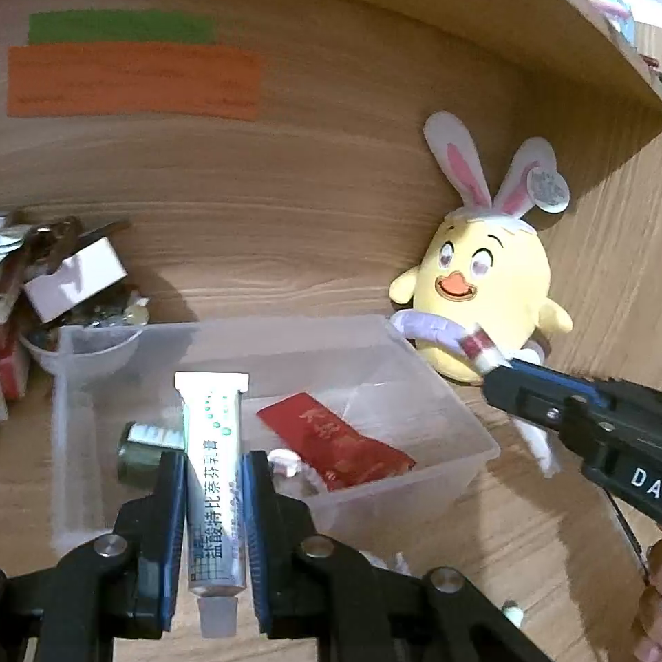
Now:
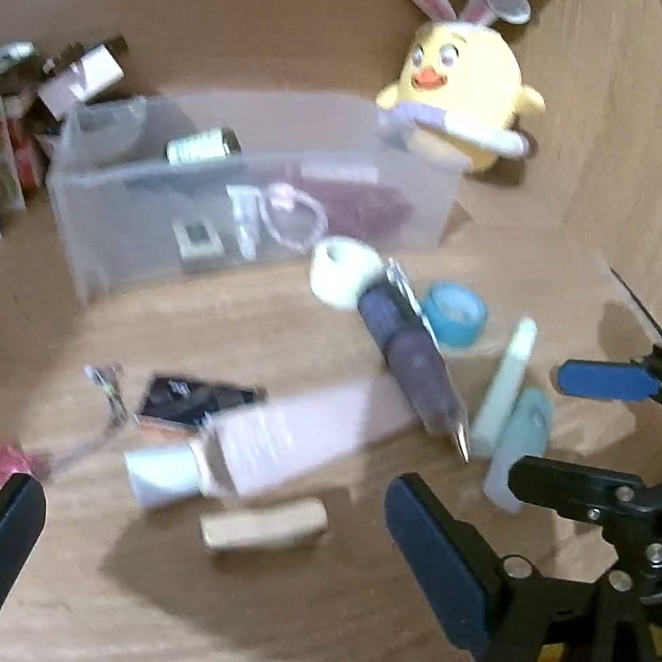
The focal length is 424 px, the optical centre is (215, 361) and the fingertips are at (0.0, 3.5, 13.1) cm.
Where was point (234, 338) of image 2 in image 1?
out of view
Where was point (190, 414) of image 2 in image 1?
out of view
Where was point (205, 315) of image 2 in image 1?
[213, 634]
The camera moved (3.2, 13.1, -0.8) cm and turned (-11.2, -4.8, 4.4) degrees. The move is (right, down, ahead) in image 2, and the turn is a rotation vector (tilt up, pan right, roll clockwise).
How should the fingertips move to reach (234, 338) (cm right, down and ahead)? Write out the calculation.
In image 1: out of view, so can't triangulate
Estimated depth ≈ 21.5 cm
Right of the camera = (x − centre x) × depth / focal length = (234 − 215) × 21.5 / 424 = 1.0 cm
Down from the camera = (y − centre y) × depth / focal length = (338 − 361) × 21.5 / 424 = -1.2 cm
Offset = (right, down, depth) − fingertips = (1.0, -1.2, 21.5) − (0.0, 3.5, 13.1) = (1.0, -4.7, 8.4) cm
Between the fingers? no
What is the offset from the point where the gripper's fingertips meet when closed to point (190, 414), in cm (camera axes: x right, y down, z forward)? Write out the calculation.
In image 1: out of view, so can't triangulate
Estimated depth ≈ 17.5 cm
Right of the camera = (x − centre x) × depth / focal length = (190 − 215) × 17.5 / 424 = -1.0 cm
Down from the camera = (y − centre y) × depth / focal length = (414 − 361) × 17.5 / 424 = 2.2 cm
Offset = (right, down, depth) − fingertips = (-1.0, 2.2, 17.5) − (0.0, 3.5, 13.1) = (-1.0, -1.3, 4.4) cm
Between the fingers? no
